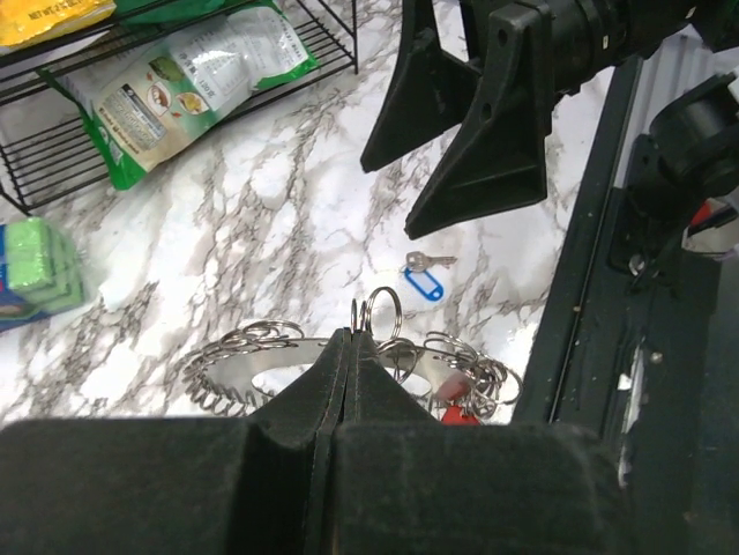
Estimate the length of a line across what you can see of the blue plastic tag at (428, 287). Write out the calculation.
Actual size ≈ 4.0 cm
Edge pixels: (413, 272), (440, 299)
Size in pixels = √((440 − 413)² + (299 − 272)²) = 38 px
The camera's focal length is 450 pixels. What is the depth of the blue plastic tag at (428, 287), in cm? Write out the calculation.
Depth = focal length × actual size ÷ size in pixels = 450 × 4.0 ÷ 38 = 47.4 cm
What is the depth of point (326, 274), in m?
0.473
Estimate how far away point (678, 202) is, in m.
0.460
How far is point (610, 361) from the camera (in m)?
0.439
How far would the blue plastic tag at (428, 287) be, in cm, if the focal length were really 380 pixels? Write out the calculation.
Depth = focal length × actual size ÷ size in pixels = 380 × 4.0 ÷ 38 = 40.0 cm
